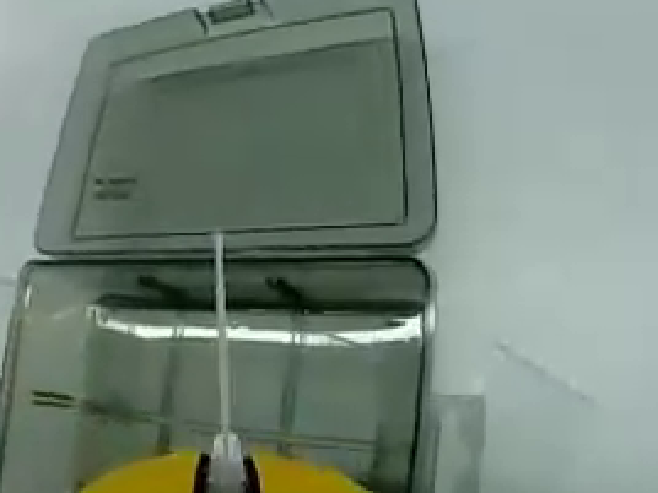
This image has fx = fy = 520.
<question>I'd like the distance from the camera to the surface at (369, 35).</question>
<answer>20.0 cm</answer>
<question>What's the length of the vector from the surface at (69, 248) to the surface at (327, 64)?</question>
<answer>13.4 cm</answer>
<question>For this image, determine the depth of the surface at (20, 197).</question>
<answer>26.7 cm</answer>
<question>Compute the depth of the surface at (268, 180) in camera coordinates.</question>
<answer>19.6 cm</answer>
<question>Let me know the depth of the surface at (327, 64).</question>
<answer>20.8 cm</answer>
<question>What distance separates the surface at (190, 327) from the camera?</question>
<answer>21.0 cm</answer>
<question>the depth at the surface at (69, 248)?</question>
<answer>19.6 cm</answer>
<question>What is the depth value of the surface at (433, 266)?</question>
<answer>19.3 cm</answer>
